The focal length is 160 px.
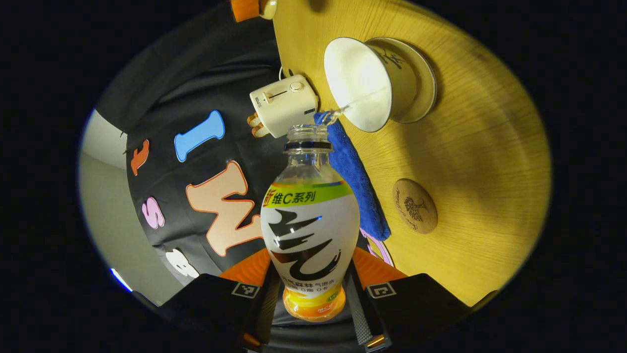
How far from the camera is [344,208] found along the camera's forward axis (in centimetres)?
8.8

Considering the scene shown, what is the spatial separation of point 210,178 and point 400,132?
743mm

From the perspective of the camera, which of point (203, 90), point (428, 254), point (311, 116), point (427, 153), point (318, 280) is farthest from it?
point (203, 90)

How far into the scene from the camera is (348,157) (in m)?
0.376

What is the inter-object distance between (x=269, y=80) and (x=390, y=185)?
77.8 cm

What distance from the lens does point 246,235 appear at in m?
0.647

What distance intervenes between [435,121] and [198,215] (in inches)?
35.25

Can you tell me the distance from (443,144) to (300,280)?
0.187 meters

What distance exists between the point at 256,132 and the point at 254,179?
0.758 feet

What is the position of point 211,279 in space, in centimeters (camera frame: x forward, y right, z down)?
(6.2, -6.2, 7.0)

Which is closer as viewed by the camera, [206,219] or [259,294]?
[259,294]

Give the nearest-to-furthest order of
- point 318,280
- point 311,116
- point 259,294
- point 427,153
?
point 259,294 < point 318,280 < point 427,153 < point 311,116

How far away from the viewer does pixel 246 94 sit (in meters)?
0.640

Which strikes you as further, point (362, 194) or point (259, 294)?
point (362, 194)

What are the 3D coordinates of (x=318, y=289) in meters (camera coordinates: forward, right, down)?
(0.086, 0.003, 0.091)

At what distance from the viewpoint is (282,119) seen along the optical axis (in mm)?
475

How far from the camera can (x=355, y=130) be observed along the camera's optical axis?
31.5 cm

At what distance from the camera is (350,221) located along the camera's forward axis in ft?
0.293

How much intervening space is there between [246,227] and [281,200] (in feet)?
2.222

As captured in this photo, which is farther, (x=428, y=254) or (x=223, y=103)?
(x=223, y=103)

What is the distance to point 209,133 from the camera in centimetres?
62.6

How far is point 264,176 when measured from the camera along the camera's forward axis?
0.669 m

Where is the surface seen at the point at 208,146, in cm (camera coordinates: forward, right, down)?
(62.8, -49.6, -16.5)
